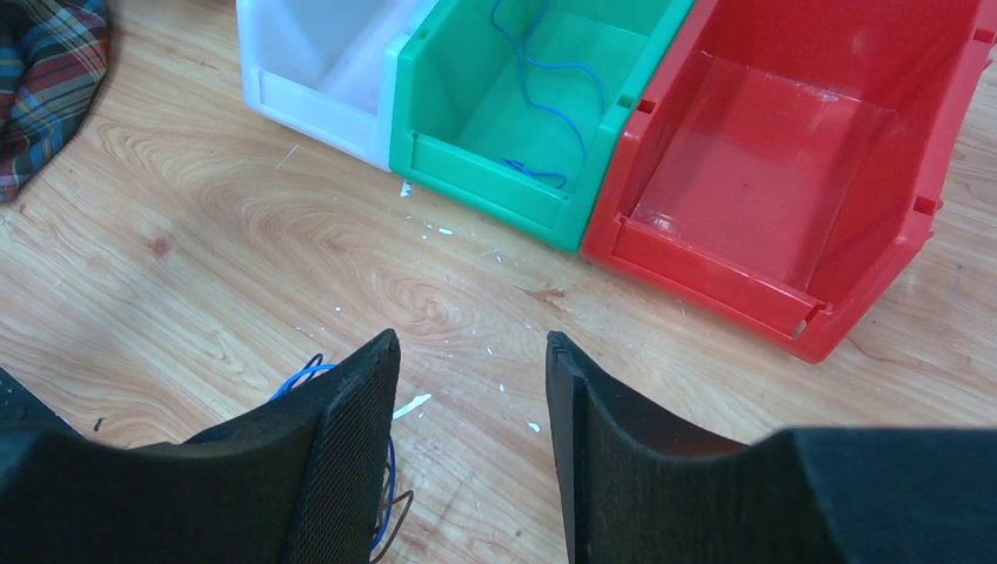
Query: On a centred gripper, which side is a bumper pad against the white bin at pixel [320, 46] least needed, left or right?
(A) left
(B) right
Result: B
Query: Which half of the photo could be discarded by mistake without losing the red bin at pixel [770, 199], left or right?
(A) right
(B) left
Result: B
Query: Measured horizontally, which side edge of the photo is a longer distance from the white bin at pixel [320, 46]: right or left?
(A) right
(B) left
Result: A
